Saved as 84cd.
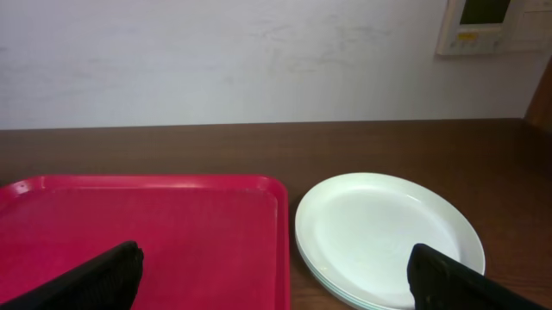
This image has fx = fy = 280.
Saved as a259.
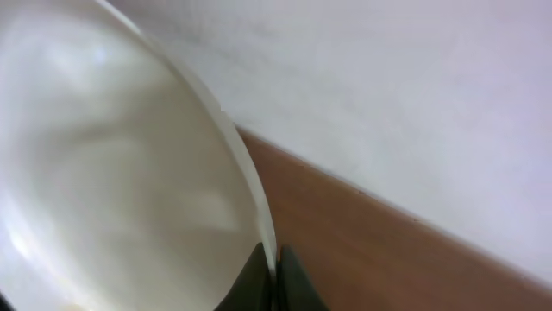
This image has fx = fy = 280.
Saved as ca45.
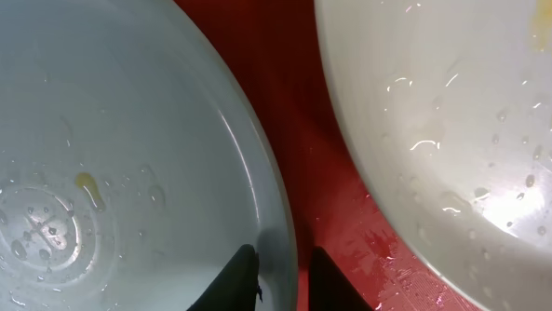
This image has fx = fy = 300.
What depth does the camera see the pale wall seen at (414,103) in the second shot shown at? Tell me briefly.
About 332 mm.
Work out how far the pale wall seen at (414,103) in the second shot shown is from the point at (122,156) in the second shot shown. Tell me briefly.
Close to 319 mm.
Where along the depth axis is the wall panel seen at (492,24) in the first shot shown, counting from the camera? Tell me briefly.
I'd say 536 mm.
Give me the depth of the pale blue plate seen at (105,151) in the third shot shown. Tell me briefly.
103 mm, roughly.
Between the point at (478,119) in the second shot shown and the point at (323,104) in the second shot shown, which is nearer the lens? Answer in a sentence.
The nearer one is the point at (478,119) in the second shot shown.
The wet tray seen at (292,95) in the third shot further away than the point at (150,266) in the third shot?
no
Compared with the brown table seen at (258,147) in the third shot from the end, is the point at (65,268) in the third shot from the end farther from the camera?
no
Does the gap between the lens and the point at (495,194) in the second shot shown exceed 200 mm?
yes
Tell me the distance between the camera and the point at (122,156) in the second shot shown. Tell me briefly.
Close to 131 mm.
